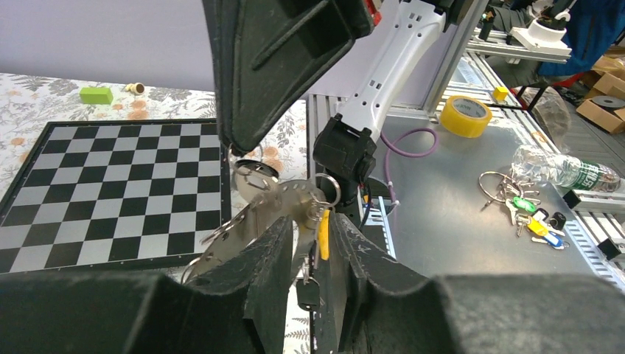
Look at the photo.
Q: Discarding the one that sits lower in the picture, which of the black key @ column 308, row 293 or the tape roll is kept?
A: the tape roll
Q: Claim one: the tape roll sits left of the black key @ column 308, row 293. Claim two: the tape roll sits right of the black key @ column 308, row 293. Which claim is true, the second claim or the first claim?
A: the second claim
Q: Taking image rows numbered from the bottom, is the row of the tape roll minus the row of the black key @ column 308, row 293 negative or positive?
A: positive
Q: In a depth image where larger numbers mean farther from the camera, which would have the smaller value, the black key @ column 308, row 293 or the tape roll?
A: the black key
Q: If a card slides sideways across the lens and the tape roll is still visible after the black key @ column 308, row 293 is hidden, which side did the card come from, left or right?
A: left
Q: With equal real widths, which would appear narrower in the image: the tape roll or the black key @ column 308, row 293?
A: the tape roll
